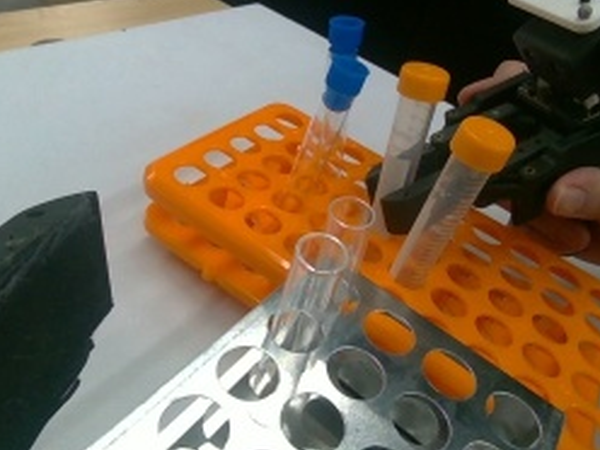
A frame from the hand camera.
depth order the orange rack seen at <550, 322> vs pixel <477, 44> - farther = Pixel <477, 44>
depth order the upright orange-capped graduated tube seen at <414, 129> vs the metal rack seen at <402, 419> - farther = The upright orange-capped graduated tube
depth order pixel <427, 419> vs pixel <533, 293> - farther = Pixel <533, 293>
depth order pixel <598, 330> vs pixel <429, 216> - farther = Pixel <598, 330>
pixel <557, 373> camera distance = 223 millimetres
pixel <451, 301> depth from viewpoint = 245 millimetres
